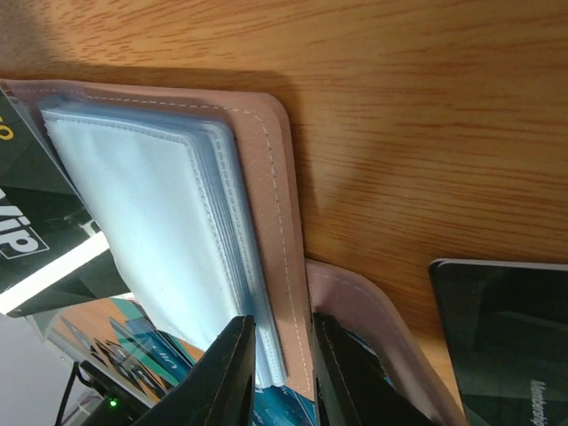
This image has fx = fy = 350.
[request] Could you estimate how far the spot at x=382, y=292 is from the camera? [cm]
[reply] 7.6 cm
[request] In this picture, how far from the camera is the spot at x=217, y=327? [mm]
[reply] 107 mm
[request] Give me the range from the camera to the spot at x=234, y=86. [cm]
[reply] 6.6 cm
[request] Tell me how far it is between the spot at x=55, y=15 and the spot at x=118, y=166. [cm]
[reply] 3.9 cm
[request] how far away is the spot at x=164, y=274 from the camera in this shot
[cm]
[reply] 10.6 cm
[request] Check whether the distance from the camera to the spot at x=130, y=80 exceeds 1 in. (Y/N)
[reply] Y
